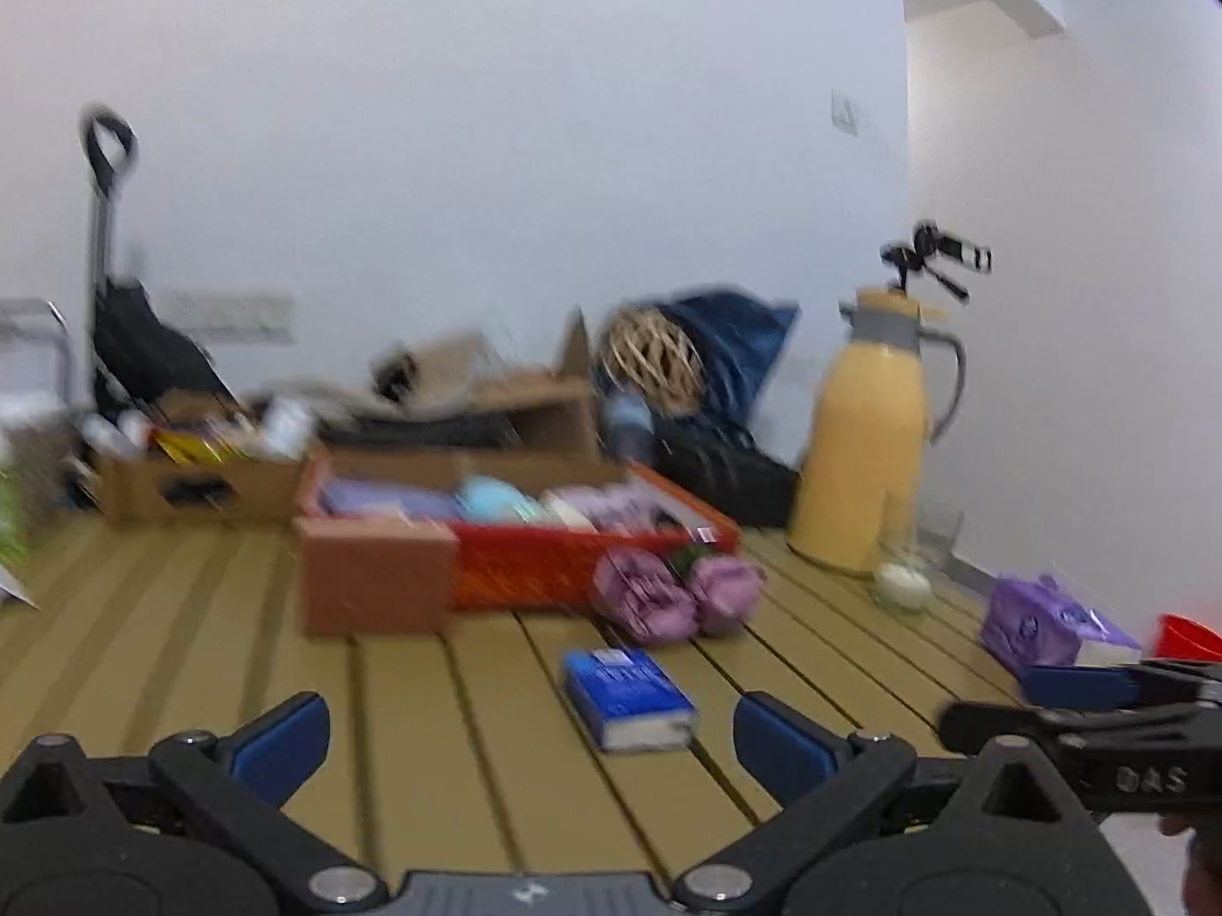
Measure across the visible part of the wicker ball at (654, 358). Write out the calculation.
Actual size: about 20.9 cm
Endpoints: (608, 325), (702, 393)
Apparent size = sqrt((702 - 608)^2 + (393 - 325)^2) = 116 px
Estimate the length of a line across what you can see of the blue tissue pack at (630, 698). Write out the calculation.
Actual size: about 6.2 cm
Endpoints: (571, 702), (685, 696)
Apparent size = sqrt((685 - 571)^2 + (702 - 696)^2) = 114 px
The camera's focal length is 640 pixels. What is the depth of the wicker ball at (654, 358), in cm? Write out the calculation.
Distance = focal length * actual size / apparent size = 640 * 20.9 / 116 = 115.3 cm
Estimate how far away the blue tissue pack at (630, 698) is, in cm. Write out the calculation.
Distance = focal length * actual size / apparent size = 640 * 6.2 / 114 = 34.8 cm
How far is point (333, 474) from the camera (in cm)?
59.7
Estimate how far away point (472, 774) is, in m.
0.28
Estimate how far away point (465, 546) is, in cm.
42.1
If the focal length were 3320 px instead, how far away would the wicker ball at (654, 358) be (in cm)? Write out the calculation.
Distance = focal length * actual size / apparent size = 3320 * 20.9 / 116 = 598.2 cm
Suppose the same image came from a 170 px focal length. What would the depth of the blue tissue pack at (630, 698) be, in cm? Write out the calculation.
Distance = focal length * actual size / apparent size = 170 * 6.2 / 114 = 9.2 cm
